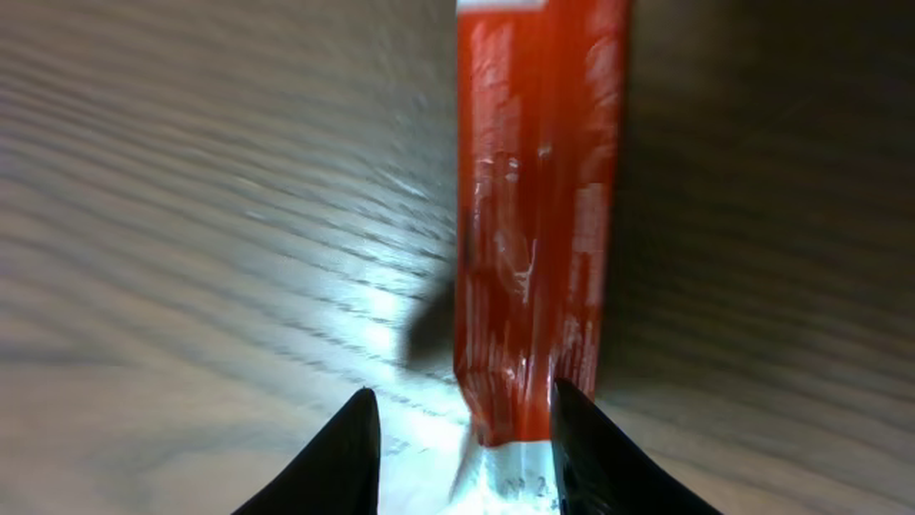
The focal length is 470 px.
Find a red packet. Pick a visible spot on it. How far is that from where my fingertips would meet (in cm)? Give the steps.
Where the fingertips would meet: pixel (452, 425), depth ~ 9.5 cm
Red packet: pixel (541, 52), depth ~ 8.1 cm
Ahead = object depth - fingertip depth = 8.1 - 9.5 = -1.4 cm
Right of the fingertips ~ 1.6 cm
Down from the fingertips ~ -7.0 cm
Straight-line distance = sqrt(ahead**2 + right**2 + down**2) = sqrt((-1.4)**2 + 1.6**2 + (-7.0)**2) = 7.3 cm
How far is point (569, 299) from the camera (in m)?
0.09
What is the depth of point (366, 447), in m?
0.08
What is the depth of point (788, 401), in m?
0.09
